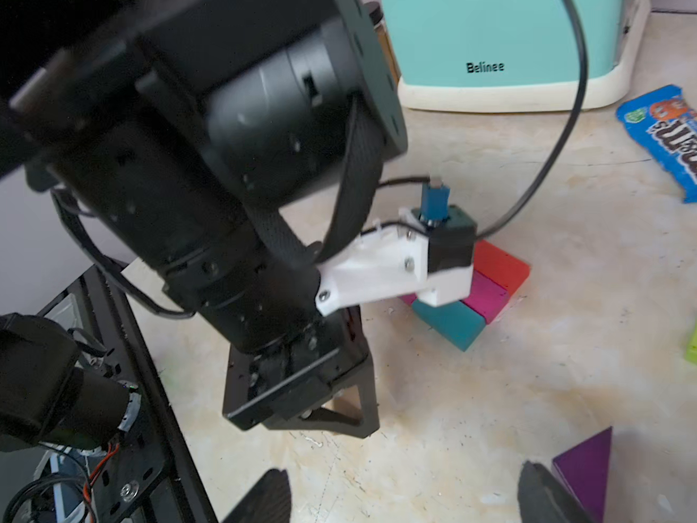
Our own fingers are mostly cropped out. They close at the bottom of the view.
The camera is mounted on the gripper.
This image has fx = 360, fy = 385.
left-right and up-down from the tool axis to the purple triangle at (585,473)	right: 10.5 centimeters and down: 9.7 centimeters
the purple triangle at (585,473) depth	20.7 centimeters
